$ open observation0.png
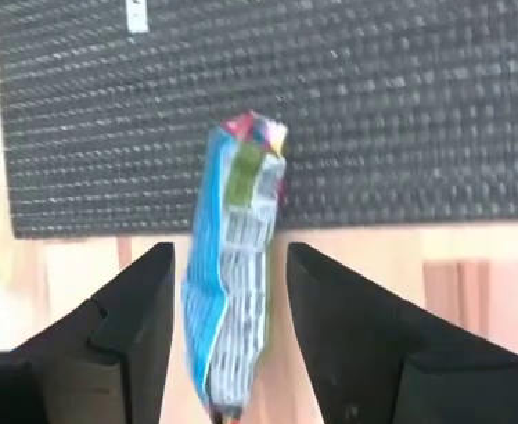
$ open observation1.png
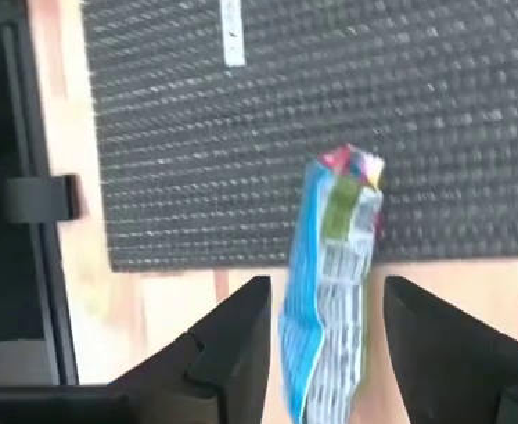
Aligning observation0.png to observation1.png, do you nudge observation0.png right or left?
Right.
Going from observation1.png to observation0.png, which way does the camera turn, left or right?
Right.
